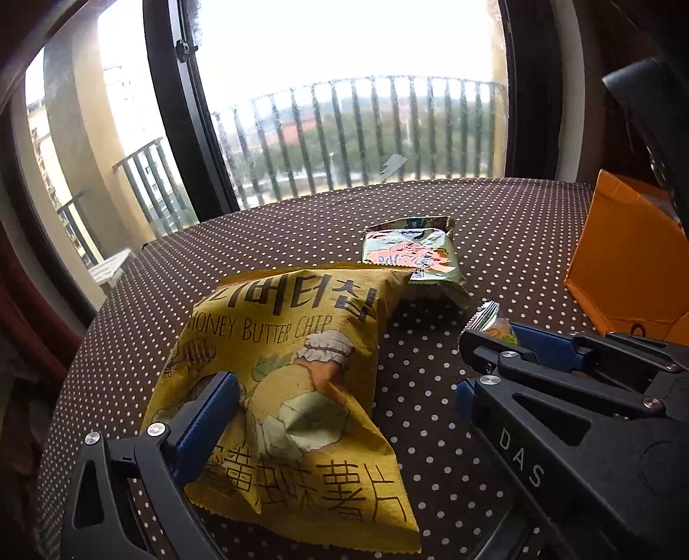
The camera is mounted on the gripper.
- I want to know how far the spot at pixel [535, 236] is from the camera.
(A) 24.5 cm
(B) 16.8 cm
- A
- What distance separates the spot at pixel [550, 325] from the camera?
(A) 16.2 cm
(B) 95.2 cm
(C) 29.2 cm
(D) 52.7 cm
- A
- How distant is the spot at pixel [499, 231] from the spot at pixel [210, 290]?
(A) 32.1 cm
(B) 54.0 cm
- A
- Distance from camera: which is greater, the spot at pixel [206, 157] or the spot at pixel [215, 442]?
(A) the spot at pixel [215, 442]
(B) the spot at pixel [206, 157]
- B
